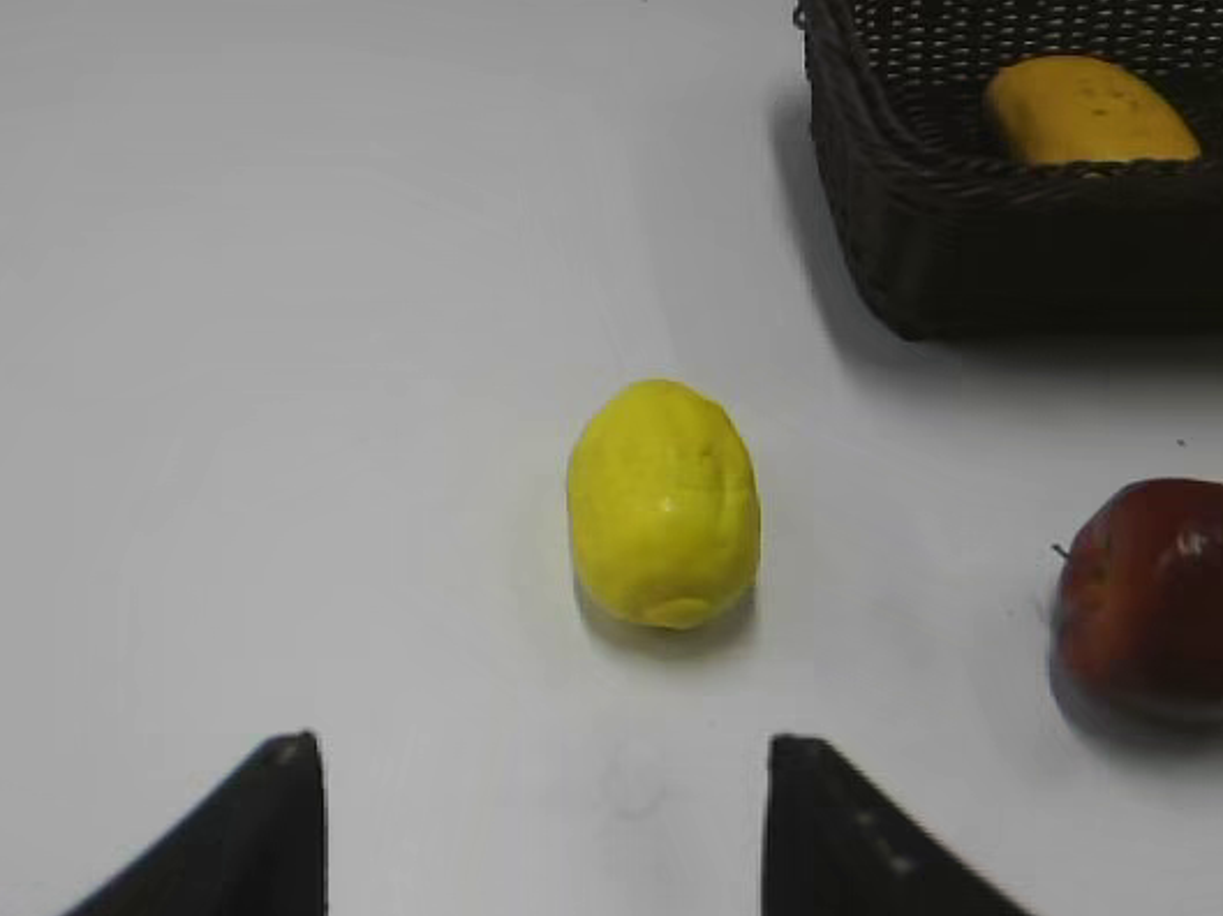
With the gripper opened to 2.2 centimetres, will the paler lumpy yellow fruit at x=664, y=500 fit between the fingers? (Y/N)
N

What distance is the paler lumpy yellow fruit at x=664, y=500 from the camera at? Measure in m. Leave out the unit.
0.29

